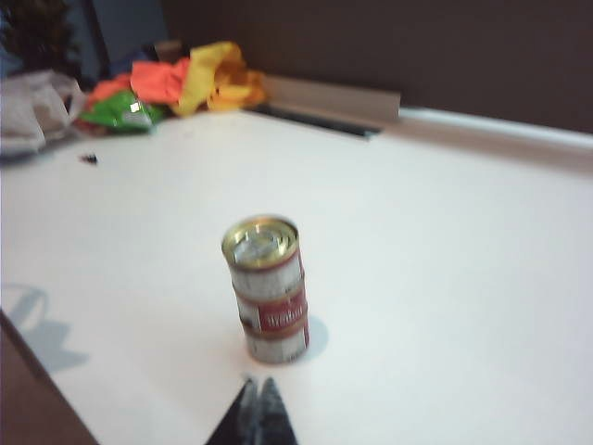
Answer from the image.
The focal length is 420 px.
Input: Camera-wise, the spot at pixel column 546, row 259 or the spot at pixel column 182, row 182, which is closer?
Output: the spot at pixel column 546, row 259
Input: What's the camera's distance to the spot at pixel column 536, row 229?
Output: 46.4 cm
Input: Compare the depth of the spot at pixel column 174, row 119 and the spot at pixel column 279, row 365. Which is farther?
Output: the spot at pixel column 174, row 119
Input: Identify whichever of the spot at pixel column 89, row 265 and the spot at pixel column 477, row 279 lies farther from the camera.
Output: the spot at pixel column 89, row 265
Input: Not the pixel distance, the real one: how far is the spot at pixel column 546, row 259 from the spot at pixel column 279, row 365?
Output: 28.4 cm
